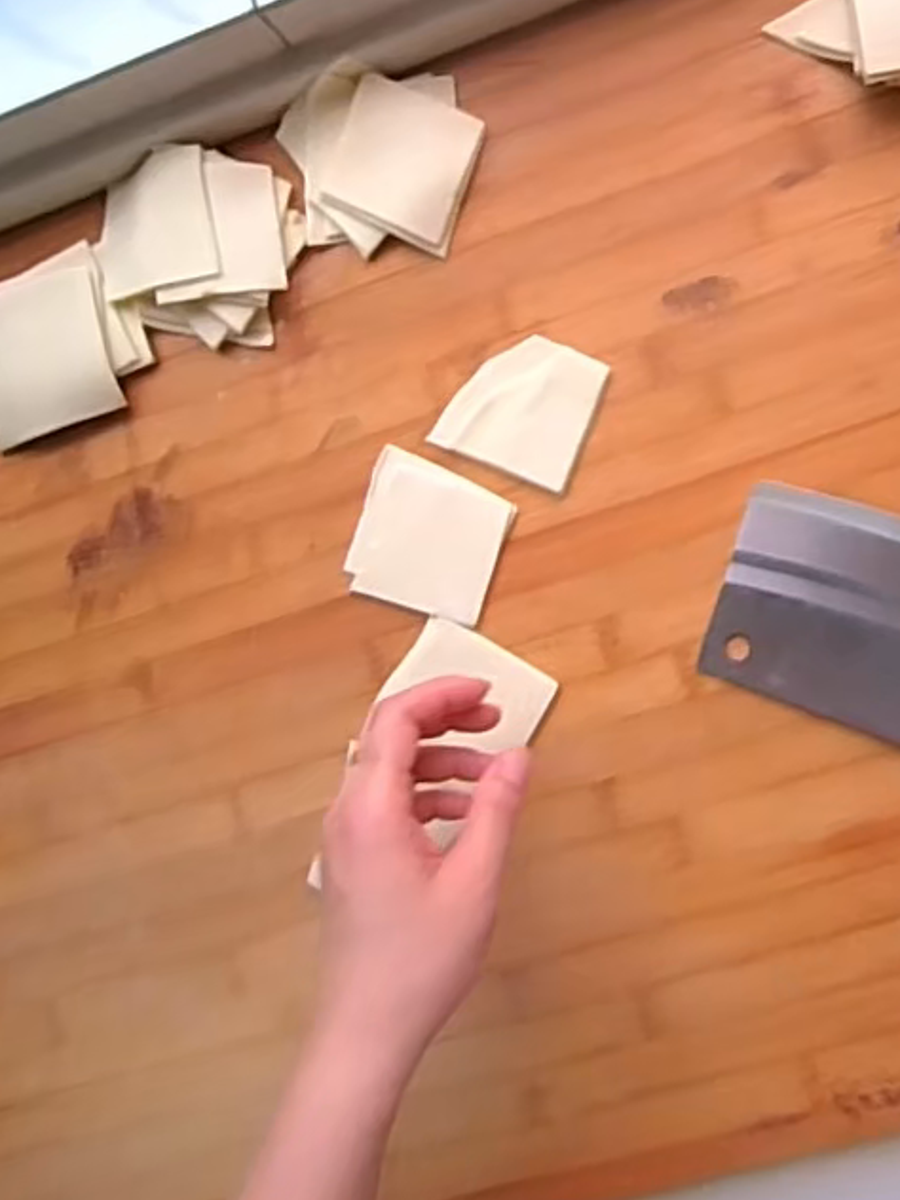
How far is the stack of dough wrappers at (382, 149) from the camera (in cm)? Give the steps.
Edges: (277, 137), (485, 137)
True span: about 9.2 cm
Apparent span = 485 - 277 = 208 px
Focal length: about 1080 px
Distance = focal length * true span / apparent span = 1080 * 9.2 / 208 = 47.8 cm
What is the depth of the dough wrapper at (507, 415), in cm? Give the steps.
Edges: (451, 398), (582, 451)
True span: about 6.1 cm
Apparent span = sqrt((582 - 451)^2 + (451 - 398)^2) = 141 px
Distance = focal length * true span / apparent span = 1080 * 6.1 / 141 = 46.7 cm
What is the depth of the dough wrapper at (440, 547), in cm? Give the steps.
Edges: (450, 469), (403, 610)
True span: about 6.4 cm
Apparent span = sqrt((450 - 403)^2 + (610 - 469)^2) = 149 px
Distance = focal length * true span / apparent span = 1080 * 6.4 / 149 = 46.4 cm
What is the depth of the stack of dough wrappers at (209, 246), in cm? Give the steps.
Edges: (208, 148), (208, 347)
True span: about 8.9 cm
Apparent span = 347 - 148 = 199 px
Distance = focal length * true span / apparent span = 1080 * 8.9 / 199 = 48.3 cm
